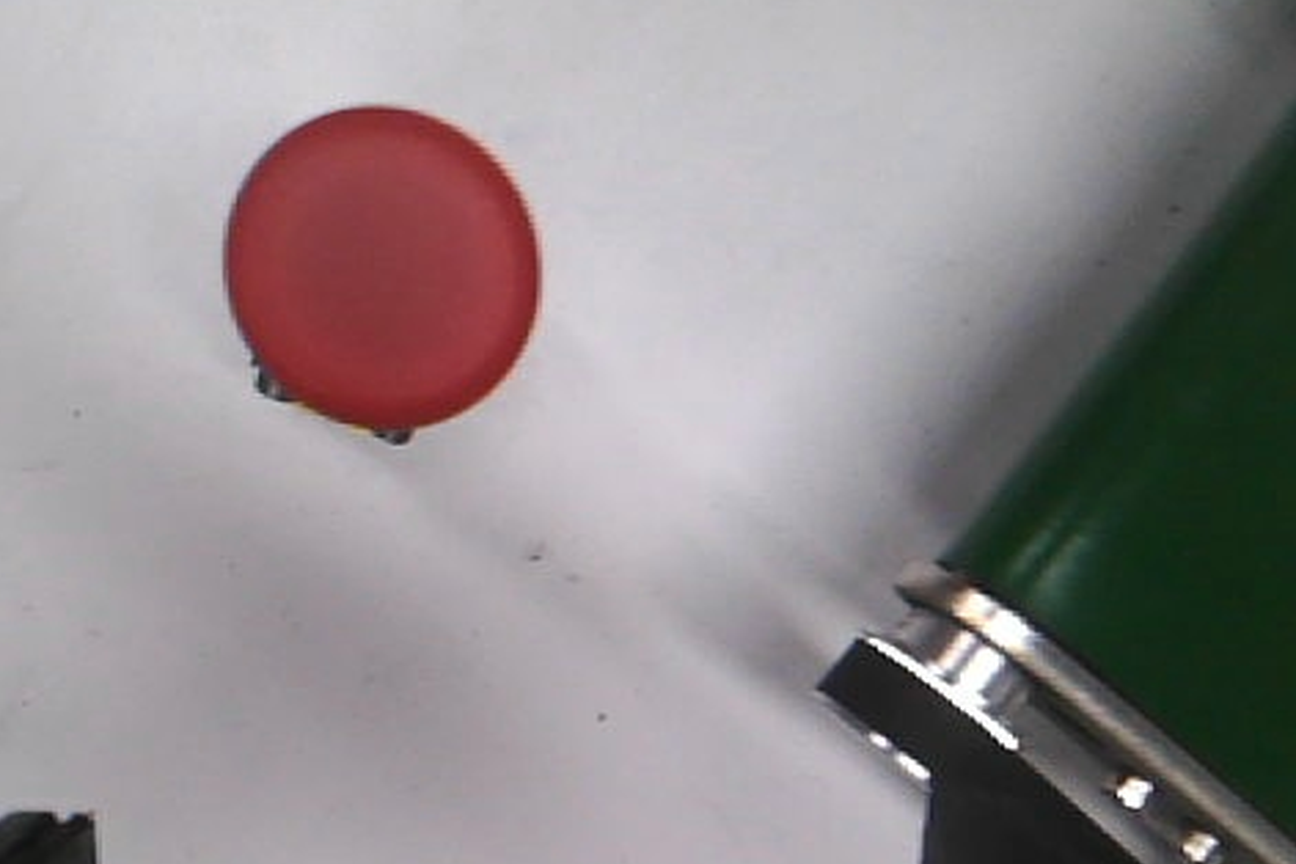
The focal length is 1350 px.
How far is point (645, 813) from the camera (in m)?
0.255
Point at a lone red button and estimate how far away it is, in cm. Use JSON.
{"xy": [383, 265], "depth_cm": 16.0}
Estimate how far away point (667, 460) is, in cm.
24.5
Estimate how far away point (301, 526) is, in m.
0.239
